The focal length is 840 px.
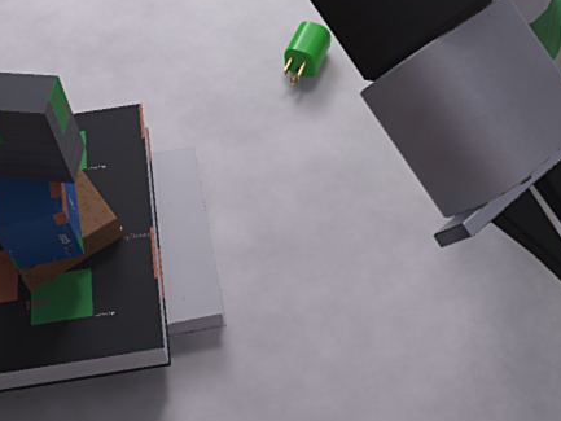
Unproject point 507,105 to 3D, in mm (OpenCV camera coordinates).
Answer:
(79, -37, 298)

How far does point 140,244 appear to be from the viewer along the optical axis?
0.599 metres

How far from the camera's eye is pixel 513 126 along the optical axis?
0.973 feet

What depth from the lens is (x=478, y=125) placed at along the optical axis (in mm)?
291

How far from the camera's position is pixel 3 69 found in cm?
76.4

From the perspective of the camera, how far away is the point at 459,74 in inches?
11.48

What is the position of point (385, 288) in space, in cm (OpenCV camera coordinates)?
(7.8, 5.8, 64.0)

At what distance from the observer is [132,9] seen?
0.797 meters

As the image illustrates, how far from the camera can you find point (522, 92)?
0.303 m

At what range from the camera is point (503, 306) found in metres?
0.631

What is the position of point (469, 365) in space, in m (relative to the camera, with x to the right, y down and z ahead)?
(0.133, 0.109, 0.608)

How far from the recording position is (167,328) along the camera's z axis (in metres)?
0.614
